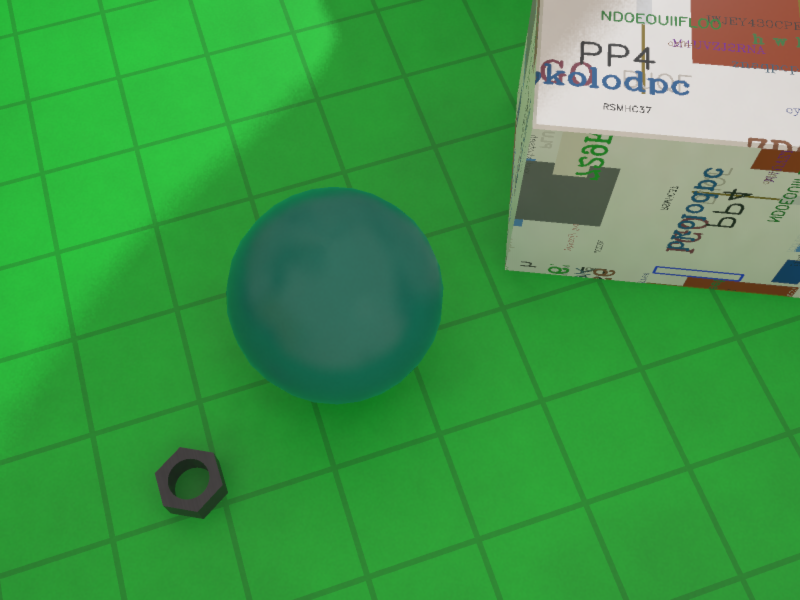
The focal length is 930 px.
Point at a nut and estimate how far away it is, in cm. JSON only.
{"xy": [177, 468], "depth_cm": 24.9}
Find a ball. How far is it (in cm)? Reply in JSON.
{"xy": [334, 295], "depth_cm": 21.7}
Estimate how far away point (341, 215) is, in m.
0.225
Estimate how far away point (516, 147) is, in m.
0.281
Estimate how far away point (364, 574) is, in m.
0.242
